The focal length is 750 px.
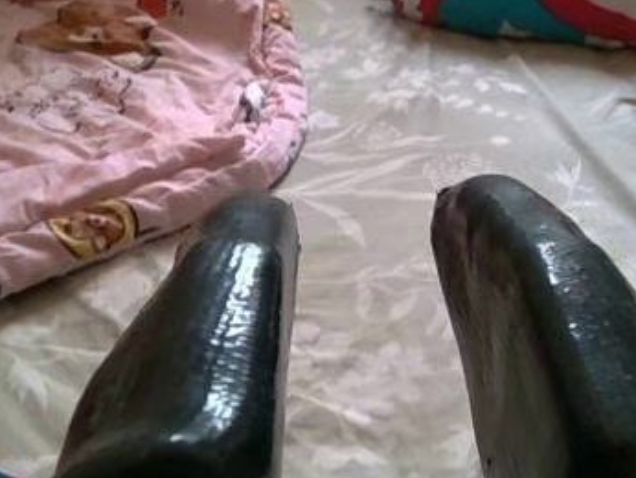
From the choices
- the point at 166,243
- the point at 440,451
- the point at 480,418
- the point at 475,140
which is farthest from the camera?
the point at 475,140

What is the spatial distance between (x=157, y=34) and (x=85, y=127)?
0.745 ft

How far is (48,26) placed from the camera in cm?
91.9

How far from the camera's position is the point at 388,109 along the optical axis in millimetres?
827

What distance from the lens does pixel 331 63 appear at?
0.914 m

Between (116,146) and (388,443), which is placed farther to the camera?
(116,146)

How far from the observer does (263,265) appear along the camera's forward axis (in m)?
0.075

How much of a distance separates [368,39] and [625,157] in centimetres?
38.1

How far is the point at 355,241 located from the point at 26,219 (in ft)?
0.861

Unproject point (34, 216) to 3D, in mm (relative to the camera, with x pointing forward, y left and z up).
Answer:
(567, 217, 17)

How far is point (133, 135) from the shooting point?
71.5cm

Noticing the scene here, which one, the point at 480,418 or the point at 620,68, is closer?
the point at 480,418

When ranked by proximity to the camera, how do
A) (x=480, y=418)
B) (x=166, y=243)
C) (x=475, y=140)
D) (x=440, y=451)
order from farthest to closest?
(x=475, y=140), (x=166, y=243), (x=440, y=451), (x=480, y=418)

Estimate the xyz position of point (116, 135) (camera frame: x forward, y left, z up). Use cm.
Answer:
(71.6, 19.5, 10.0)

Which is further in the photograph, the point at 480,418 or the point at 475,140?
the point at 475,140

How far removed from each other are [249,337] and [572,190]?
69.2 centimetres

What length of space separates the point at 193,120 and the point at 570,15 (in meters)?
0.522

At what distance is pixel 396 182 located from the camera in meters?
0.707

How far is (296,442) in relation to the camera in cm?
45.6

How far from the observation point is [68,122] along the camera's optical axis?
0.739 meters

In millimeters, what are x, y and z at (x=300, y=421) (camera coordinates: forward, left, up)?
(469, 11, -117)

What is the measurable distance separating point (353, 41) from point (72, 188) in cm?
49.8

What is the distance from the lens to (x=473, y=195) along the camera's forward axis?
0.289 ft
